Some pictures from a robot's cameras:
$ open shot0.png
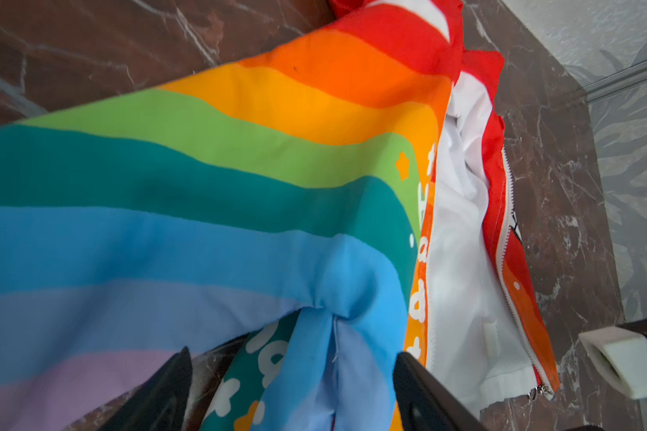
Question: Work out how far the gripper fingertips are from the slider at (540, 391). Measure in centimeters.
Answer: I estimate 39.2 cm.

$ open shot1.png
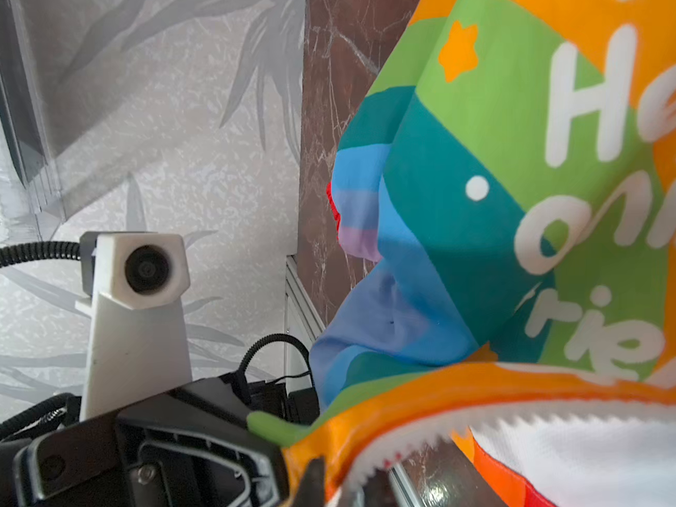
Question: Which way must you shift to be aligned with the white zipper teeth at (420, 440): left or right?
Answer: Right, judging by the image.

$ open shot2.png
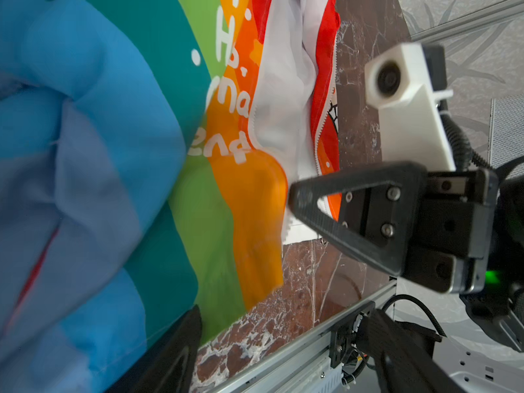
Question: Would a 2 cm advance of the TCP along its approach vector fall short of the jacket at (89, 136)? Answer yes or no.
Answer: Yes.

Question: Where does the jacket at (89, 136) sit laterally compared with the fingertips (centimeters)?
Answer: For the jacket at (89, 136): 8.7 cm left.

